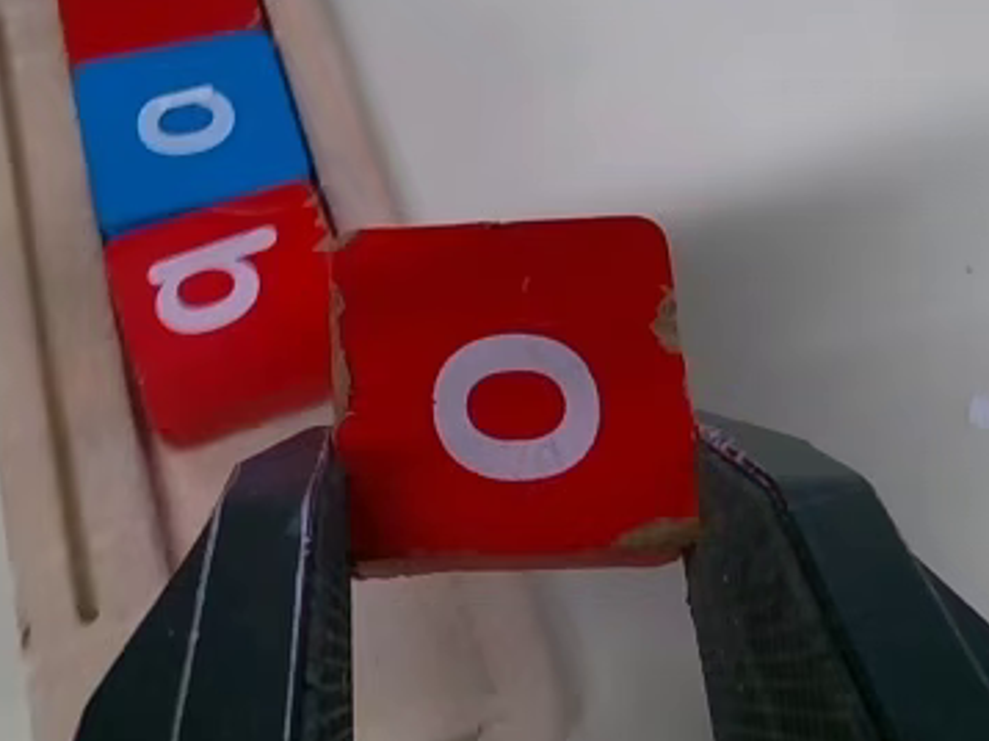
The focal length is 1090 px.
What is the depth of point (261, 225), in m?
0.156
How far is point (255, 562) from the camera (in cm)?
7.4
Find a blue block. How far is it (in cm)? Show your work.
Position in the image: (189, 123)
Edge pixels: (87, 152), (288, 93)
Size in the image = sqrt((288 - 87)^2 + (152 - 93)^2) = 209 px
True size: about 3.2 cm
Depth = focal length * true size / size in the image = 1090 * 3.2 / 209 = 16.7 cm
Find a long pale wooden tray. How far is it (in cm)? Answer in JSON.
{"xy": [465, 700], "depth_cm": 13.1}
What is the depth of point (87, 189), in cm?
16.5
